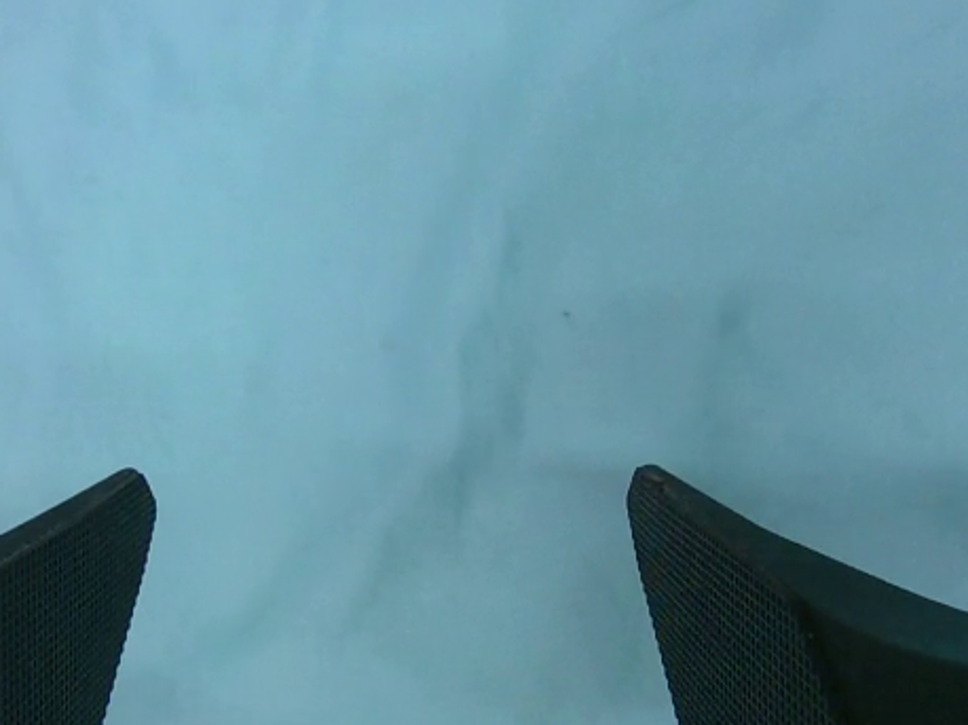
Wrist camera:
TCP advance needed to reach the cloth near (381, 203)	137 millimeters.
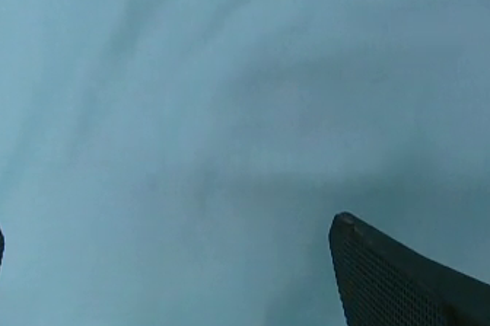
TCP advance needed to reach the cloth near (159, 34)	103 millimeters.
